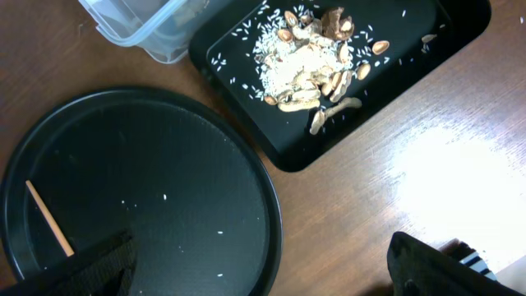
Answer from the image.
Prompt: The black rectangular tray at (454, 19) is the target. How far do I shift sideways and vertically to align?
Response: Right by 21.5 cm; up by 7.9 cm

